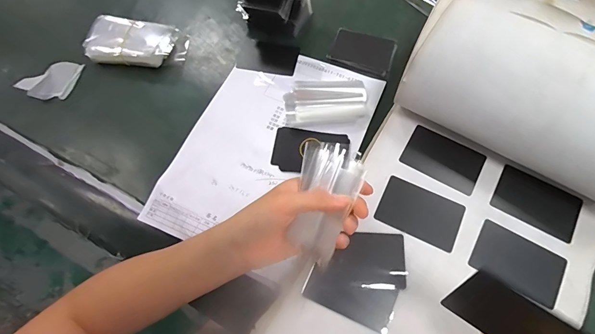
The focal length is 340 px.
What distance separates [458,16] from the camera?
12.80 inches

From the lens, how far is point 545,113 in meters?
0.295

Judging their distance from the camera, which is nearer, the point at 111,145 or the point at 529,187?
the point at 529,187

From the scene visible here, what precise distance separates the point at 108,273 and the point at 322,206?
0.786 ft

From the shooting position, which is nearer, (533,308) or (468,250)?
(533,308)

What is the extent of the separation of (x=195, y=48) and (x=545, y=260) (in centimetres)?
50.6

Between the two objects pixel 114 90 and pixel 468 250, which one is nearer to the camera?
pixel 468 250

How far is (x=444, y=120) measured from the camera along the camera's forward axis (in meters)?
0.338

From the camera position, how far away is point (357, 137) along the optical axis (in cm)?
43.1

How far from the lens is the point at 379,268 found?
0.332 metres

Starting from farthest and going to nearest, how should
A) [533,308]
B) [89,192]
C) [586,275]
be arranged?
[89,192], [586,275], [533,308]

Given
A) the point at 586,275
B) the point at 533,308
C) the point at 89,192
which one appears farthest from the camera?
the point at 89,192

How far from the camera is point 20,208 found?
127.3cm

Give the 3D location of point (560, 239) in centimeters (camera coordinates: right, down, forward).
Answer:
(26.9, 7.4, 32.6)

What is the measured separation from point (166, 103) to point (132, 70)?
8.0 cm

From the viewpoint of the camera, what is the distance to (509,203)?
13.47 inches

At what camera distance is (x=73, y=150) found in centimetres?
45.6

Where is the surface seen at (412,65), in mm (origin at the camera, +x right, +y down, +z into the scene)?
(118, -104, 336)

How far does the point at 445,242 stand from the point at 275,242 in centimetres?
17.2

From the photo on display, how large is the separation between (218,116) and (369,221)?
0.245 metres

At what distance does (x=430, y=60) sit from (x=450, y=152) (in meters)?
0.108

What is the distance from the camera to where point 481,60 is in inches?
12.29

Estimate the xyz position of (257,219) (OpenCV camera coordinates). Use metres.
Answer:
(-0.034, 0.046, 0.301)
